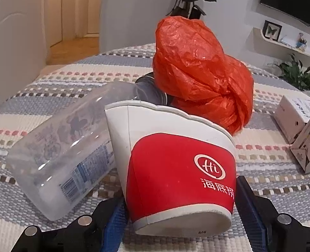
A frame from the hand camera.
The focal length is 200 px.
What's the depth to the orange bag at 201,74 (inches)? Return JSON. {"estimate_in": 6.1}
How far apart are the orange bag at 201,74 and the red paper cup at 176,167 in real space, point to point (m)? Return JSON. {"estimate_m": 0.096}
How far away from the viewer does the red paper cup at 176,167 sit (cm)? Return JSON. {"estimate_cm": 8.6}
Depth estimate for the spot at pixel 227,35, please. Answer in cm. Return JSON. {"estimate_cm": 155.4}
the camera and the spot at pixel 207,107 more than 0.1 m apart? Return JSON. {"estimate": true}
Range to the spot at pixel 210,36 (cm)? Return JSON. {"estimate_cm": 16.2}
